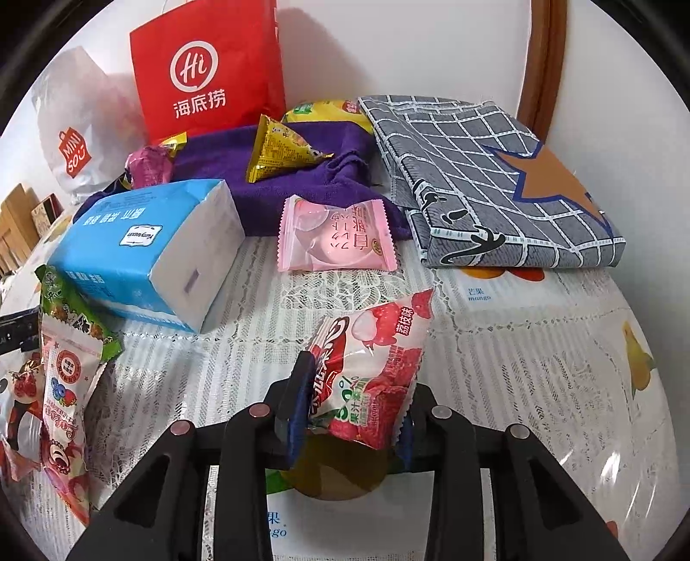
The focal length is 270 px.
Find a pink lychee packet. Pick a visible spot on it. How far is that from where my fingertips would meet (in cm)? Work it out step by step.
Where the fingertips would meet: pixel (351, 367), depth ≈ 12.9 cm
Pink lychee packet: pixel (319, 236), depth ≈ 15.8 cm
Forward = object depth - fingertip depth = 15.8 - 12.9 = 2.9 cm
Right of the fingertips ≈ -1.9 cm
Down from the fingertips ≈ -7.1 cm
Straight-line distance = sqrt(forward^2 + right^2 + down^2) = sqrt(2.9^2 + (-1.9)^2 + (-7.1)^2) = 7.9 cm
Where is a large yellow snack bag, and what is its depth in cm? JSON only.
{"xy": [336, 110], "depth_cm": 31.8}
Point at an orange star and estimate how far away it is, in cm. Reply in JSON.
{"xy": [544, 180], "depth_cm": 22.3}
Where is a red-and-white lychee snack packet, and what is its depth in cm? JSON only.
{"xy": [367, 353], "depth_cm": 8.7}
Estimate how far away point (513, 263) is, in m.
0.157
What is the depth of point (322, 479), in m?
0.087
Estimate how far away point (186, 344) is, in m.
0.128
